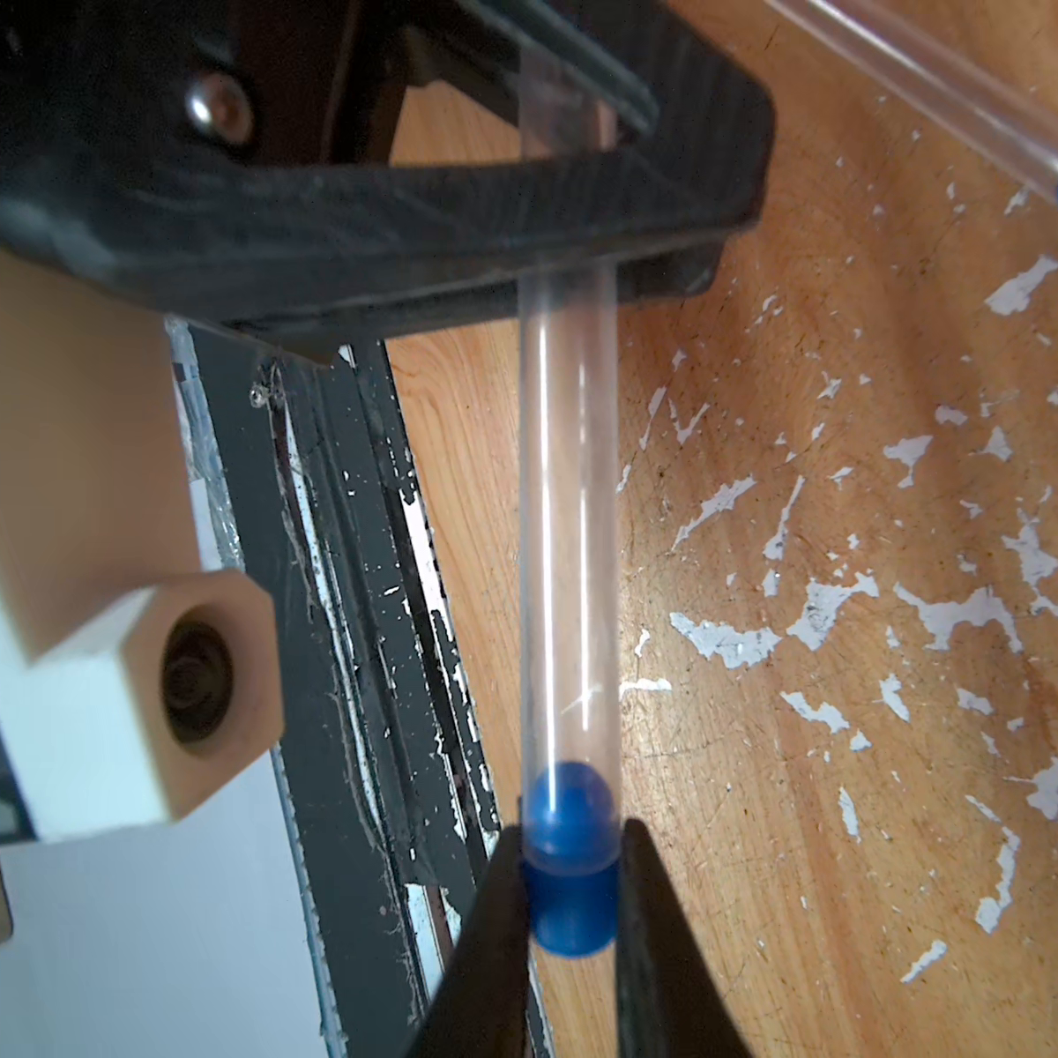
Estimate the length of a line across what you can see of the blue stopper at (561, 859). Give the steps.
Real size ≈ 1.3 cm
Edge pixels: (525, 859), (617, 859)
Size in pixels = 617 − 525 = 92 px
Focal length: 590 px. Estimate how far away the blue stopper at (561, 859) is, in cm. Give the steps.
Depth = focal length × real size / size in pixels = 590 × 1.3 / 92 = 8.3 cm
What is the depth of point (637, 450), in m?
0.23
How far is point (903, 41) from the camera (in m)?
0.19
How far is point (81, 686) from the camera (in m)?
0.06
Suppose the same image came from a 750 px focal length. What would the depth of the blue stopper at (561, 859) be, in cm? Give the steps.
Depth = focal length × real size / size in pixels = 750 × 1.3 / 92 = 10.6 cm
